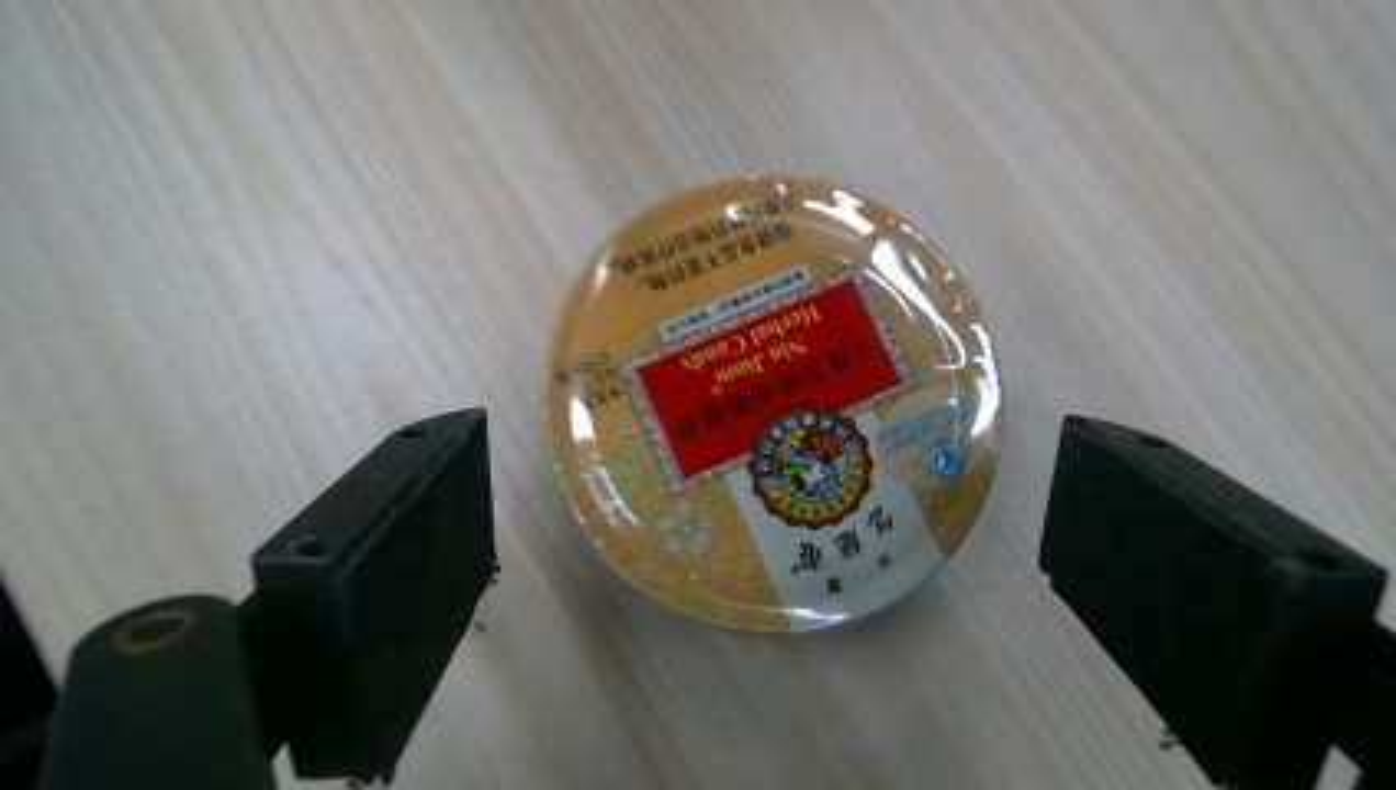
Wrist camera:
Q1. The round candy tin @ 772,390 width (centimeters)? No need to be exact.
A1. I'd say 7 centimeters.

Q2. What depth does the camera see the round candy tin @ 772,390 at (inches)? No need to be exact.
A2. Roughly 4 inches from the viewpoint.

